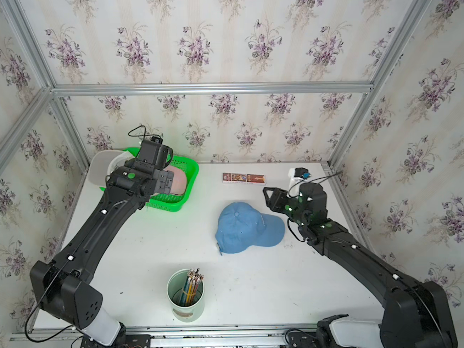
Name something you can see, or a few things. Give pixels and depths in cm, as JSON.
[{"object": "aluminium mounting rail", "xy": [215, 347], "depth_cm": 75.8}, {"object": "coloured pencils bundle", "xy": [195, 277], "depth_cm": 69.9}, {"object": "green pencil cup", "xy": [189, 314], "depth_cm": 72.5}]
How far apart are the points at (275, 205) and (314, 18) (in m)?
0.613
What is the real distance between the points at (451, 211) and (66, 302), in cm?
97.6
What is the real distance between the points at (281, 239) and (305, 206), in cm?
34.0
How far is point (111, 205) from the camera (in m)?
0.493
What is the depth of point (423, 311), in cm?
46.1
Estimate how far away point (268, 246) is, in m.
0.956
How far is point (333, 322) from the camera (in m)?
0.642
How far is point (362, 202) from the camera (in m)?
1.080
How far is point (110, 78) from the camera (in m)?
0.964
